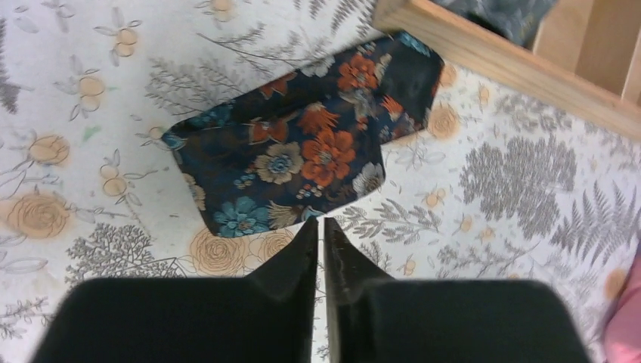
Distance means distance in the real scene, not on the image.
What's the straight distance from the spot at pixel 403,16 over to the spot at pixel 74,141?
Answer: 0.221 m
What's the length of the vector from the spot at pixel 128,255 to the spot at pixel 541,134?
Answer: 0.372 m
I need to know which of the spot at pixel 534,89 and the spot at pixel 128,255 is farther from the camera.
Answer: The spot at pixel 534,89
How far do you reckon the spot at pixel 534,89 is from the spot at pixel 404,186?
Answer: 0.149 m
